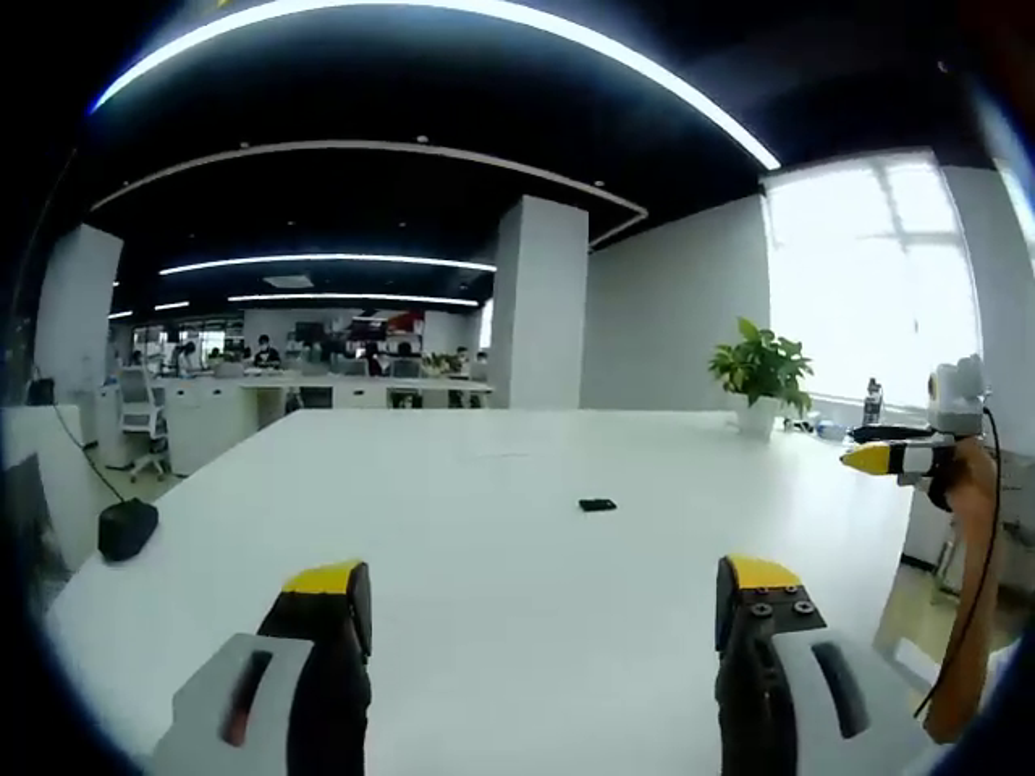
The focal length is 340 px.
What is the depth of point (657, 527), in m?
0.312
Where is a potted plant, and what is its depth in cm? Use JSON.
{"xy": [760, 371], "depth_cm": 86.0}
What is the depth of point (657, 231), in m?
3.067
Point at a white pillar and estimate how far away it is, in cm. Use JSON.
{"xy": [544, 235], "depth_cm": 328.4}
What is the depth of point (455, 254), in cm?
454.8
